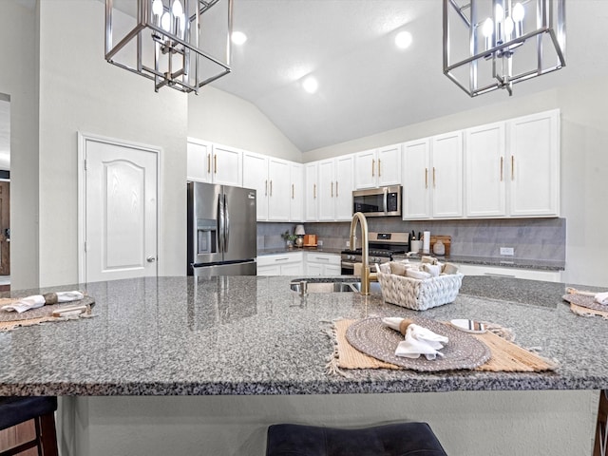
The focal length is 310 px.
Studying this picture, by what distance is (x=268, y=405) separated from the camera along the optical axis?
102cm

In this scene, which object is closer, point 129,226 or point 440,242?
point 129,226

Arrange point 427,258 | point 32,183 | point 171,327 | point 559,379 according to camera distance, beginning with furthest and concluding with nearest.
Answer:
1. point 32,183
2. point 427,258
3. point 171,327
4. point 559,379

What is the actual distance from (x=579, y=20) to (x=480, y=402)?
129 inches

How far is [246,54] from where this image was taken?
11.8ft

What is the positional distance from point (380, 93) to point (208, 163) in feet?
7.76

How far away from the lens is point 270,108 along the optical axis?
15.9 ft

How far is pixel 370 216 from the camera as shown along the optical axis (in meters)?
4.26

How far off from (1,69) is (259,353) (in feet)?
11.0

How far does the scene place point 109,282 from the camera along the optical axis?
1706 millimetres

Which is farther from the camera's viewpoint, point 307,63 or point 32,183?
point 307,63

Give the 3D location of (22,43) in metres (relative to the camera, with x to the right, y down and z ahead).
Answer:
(-2.39, -1.57, 2.61)

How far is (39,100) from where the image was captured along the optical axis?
242 centimetres

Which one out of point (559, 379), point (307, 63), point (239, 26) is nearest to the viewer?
point (559, 379)

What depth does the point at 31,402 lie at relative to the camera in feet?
3.29

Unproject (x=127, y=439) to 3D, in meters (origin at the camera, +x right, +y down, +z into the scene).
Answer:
(-0.55, 0.67, 0.97)

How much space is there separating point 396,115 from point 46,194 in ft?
12.8

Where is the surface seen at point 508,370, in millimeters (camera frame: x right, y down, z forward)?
(455, 318, 684)

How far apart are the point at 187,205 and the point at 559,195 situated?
3.70 metres

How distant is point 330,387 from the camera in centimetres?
64

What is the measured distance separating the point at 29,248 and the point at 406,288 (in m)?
3.04

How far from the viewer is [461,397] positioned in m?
1.04

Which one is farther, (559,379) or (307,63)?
(307,63)
